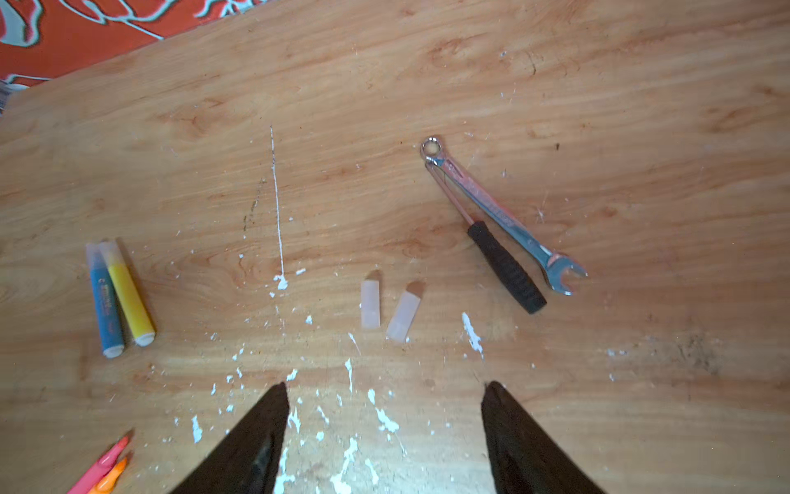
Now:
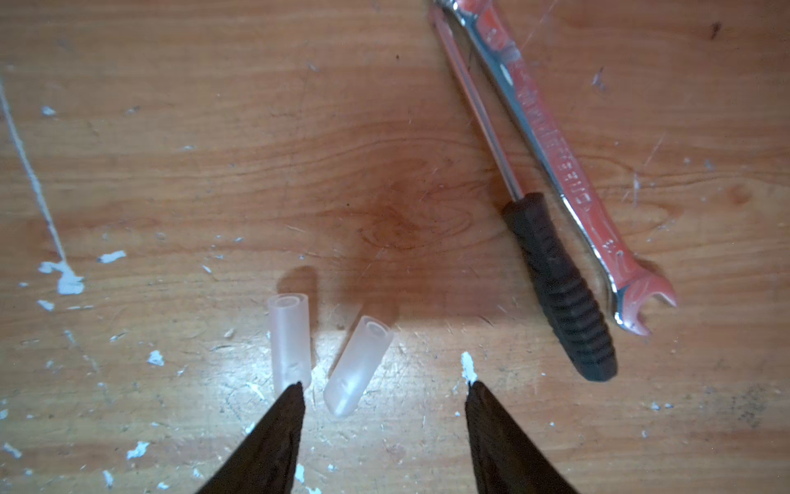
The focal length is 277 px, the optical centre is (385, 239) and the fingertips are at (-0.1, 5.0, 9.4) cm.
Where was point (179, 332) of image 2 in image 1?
[321, 305]
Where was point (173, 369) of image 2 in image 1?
[315, 325]
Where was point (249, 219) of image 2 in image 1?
[355, 250]
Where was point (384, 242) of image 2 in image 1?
[413, 255]
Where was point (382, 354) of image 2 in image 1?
[414, 311]
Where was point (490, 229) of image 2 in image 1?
[466, 243]
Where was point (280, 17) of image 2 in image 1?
[370, 176]
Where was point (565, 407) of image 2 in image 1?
[539, 352]
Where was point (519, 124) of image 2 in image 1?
[471, 196]
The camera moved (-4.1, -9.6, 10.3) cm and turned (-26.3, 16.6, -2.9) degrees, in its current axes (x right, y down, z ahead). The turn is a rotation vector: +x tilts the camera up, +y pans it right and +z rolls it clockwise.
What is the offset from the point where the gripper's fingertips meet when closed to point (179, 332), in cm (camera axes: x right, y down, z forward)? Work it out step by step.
Match in image 1: (321, 305)
Lens distortion: small
With the camera's turn undone = (321, 305) rotated by (26.3, -16.6, 2.9) degrees = (226, 169)
Disparity in y = 169 - 332 = -163 px
Pixels from centre = 169 - 239 = -70 px
Depth = (focal length * move down - pixels from centre * move ahead) / disparity = (277 * (-9.6) - (-70) * 10.3) / (-163) = (-2659.2 - (-721)) / (-163) = -1938.2 / (-163) = 11.9 cm
Right of the camera: about -8.9 cm
Down from the camera: about 3.7 cm
Offset = (right, down, depth) - fingertips = (-8.9, 3.7, 11.9) - (-0.1, 5.0, 9.4) = (-8.8, -1.3, 2.5) cm
Would closing now pinch that exact spot? no
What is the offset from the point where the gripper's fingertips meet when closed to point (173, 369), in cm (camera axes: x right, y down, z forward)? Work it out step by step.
Match in image 1: (315, 325)
Lens distortion: small
With the camera's turn undone = (315, 325) rotated by (26.3, -16.6, 2.9) degrees = (221, 190)
Disparity in y = 190 - 369 = -179 px
Pixels from centre = 190 - 239 = -49 px
Depth = (focal length * move down - pixels from centre * move ahead) / disparity = (277 * (-9.6) - (-49) * 10.3) / (-179) = (-2659.2 - (-504.7)) / (-179) = -2154.5 / (-179) = 12.0 cm
Right of the camera: about -9.2 cm
Down from the camera: about 5.3 cm
Offset = (right, down, depth) - fingertips = (-9.2, 5.3, 12.0) - (-0.1, 5.0, 9.4) = (-9.1, 0.3, 2.6) cm
Would closing now pinch that exact spot? no
